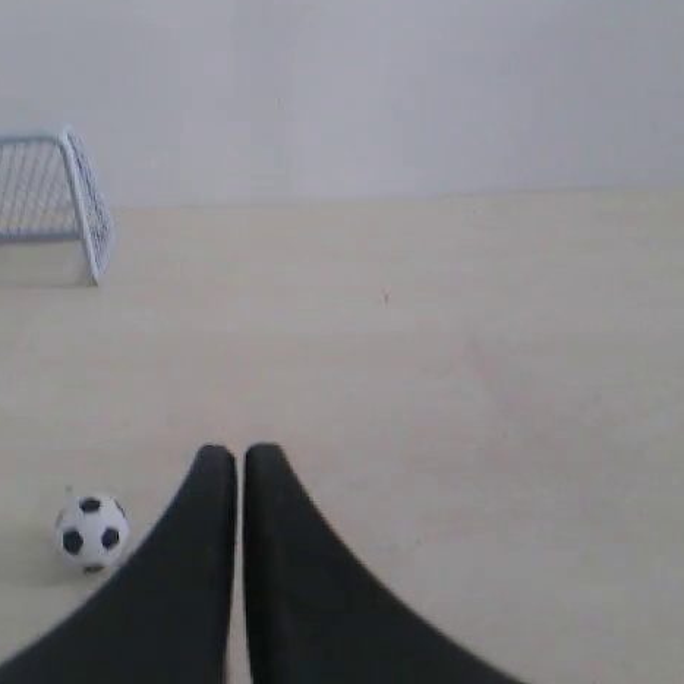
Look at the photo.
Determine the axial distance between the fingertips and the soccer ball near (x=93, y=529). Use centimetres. 18.6 centimetres
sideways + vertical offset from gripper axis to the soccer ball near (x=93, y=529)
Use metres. left by 0.071 metres; down by 0.150 metres
